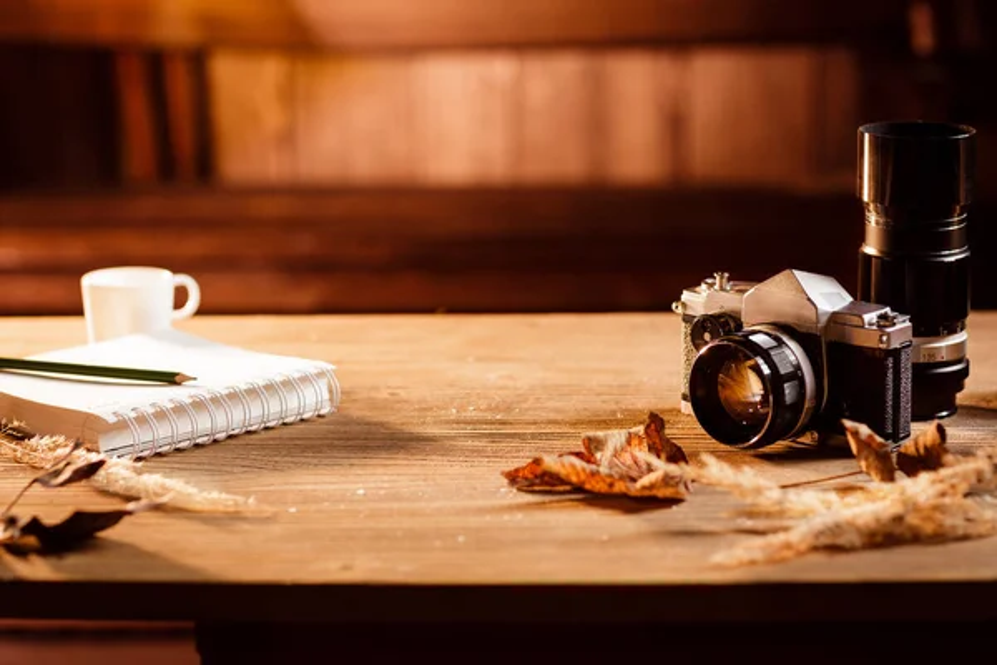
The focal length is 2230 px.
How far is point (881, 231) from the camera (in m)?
1.354
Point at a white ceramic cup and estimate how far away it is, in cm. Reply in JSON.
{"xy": [133, 300], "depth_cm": 152.9}
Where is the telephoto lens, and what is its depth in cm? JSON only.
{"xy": [921, 245], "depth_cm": 134.4}
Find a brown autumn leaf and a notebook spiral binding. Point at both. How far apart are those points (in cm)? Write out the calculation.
Brown autumn leaf: pixel (610, 464), depth: about 125.9 cm
Notebook spiral binding: pixel (228, 411), depth: about 134.3 cm
Offset across the image: about 22.8 cm
Depth offset = 134.3 - 125.9 = 8.4 cm
Distance = sqrt(offset across the image^2 + depth offset^2) = sqrt(22.8^2 + 8.4^2) = 24.3 cm
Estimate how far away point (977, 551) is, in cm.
115.4
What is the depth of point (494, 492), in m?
1.248
